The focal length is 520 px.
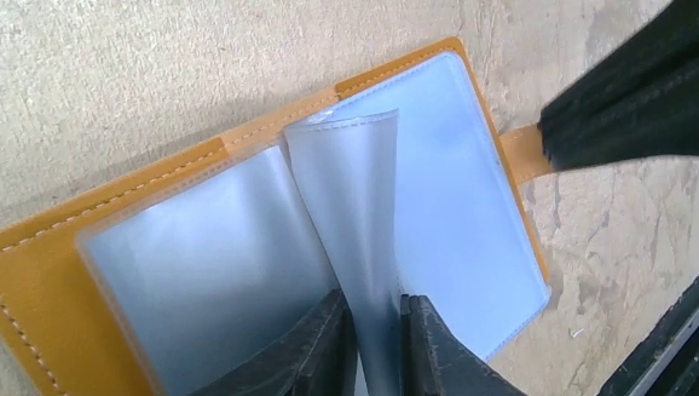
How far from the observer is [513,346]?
199 mm

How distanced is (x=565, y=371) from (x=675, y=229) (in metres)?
0.141

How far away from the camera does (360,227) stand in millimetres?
133

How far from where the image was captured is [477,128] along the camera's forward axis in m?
0.171

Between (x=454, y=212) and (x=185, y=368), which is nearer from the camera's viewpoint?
(x=185, y=368)

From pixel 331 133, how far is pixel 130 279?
5.6 cm

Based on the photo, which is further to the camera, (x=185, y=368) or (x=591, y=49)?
(x=591, y=49)

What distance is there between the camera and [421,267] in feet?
0.505

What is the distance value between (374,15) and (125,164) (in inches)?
3.67

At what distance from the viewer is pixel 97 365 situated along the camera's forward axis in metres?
0.114

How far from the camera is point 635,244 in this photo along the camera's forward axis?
0.265m

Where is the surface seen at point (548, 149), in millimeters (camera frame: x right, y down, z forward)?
(50, -12, 128)

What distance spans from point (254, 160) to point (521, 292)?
0.338ft

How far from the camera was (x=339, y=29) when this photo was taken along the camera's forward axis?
0.166 meters

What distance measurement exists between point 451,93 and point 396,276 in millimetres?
64

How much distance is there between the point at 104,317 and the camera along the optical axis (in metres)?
0.115

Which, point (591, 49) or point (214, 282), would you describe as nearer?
point (214, 282)

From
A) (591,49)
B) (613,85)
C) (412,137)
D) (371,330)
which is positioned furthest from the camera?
(591,49)

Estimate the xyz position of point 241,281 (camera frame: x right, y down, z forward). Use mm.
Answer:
(-25, 20, 127)

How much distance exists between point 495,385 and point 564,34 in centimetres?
21.1

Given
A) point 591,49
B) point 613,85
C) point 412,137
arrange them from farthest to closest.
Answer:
point 591,49 > point 412,137 > point 613,85

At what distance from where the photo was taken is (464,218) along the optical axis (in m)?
0.164

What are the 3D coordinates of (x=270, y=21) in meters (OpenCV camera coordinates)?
(-0.022, -0.050, 0.152)
